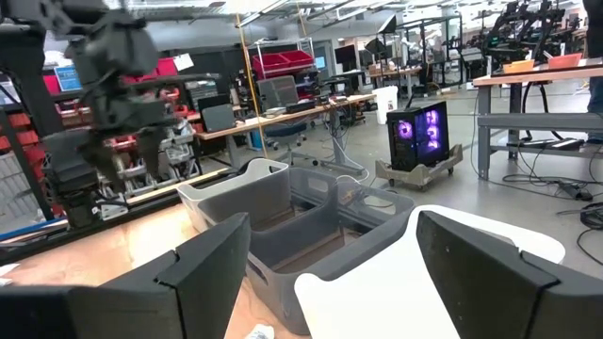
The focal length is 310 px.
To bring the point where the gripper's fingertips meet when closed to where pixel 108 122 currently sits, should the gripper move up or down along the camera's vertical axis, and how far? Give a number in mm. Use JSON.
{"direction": "up", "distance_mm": 86}

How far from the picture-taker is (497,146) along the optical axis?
2181mm

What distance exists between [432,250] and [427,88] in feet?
15.951

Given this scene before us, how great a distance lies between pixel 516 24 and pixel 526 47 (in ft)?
0.625

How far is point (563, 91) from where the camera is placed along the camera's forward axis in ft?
9.599

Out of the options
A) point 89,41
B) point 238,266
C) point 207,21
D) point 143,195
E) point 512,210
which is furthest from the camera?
point 207,21

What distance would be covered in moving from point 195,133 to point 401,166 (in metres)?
1.505

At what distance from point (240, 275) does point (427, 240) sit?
0.198 feet

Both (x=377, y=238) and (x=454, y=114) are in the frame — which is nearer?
(x=377, y=238)

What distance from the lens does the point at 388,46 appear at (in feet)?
14.598

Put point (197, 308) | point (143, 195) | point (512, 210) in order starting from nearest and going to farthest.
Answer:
point (197, 308), point (143, 195), point (512, 210)

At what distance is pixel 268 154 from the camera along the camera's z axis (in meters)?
3.212

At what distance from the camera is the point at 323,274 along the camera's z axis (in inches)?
11.49

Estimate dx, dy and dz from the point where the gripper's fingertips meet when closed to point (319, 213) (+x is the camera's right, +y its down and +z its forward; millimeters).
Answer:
(17, 46, 357)

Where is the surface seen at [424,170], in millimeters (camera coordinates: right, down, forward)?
(869, 0, 2155)

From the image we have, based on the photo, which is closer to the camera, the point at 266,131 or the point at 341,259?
the point at 341,259

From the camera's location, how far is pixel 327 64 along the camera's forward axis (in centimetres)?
447.8

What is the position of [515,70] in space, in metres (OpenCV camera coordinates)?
(1.203, -0.567, 1.697)

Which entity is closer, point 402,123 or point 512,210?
point 512,210

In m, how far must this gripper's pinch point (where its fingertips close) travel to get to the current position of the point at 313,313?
0.154

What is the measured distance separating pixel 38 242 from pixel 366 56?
4.393 meters

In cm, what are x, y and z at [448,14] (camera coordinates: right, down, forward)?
(211.2, -224.5, 433.8)

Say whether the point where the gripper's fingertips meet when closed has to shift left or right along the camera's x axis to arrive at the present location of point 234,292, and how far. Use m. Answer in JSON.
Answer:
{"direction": "left", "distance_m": 0.030}

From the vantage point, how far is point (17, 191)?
2118 millimetres

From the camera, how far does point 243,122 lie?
7.300ft

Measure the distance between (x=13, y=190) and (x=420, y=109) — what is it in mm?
2916

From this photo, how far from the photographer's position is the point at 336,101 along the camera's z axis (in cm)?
263.8
